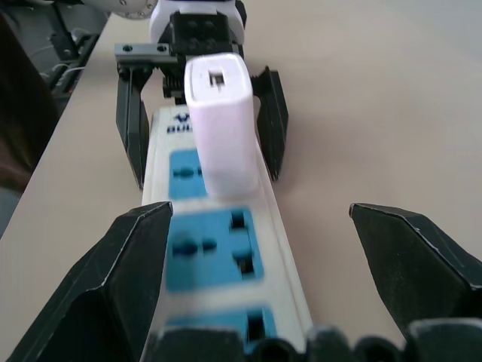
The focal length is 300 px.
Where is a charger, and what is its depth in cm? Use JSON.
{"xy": [222, 127], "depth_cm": 10.8}
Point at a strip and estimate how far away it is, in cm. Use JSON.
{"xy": [218, 249], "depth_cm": 11.3}
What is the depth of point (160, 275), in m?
0.089
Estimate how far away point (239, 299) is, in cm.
10.1
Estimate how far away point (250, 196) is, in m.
0.130
